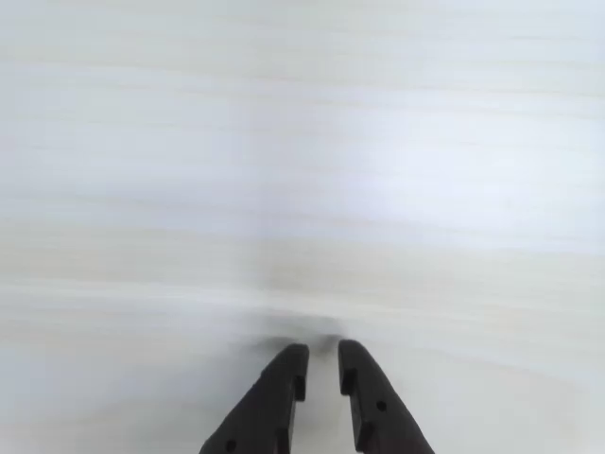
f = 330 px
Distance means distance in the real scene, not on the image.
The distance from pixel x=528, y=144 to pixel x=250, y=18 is 10.8 cm.
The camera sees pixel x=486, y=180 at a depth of 11.6 cm.
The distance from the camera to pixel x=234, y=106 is 11.9 cm.
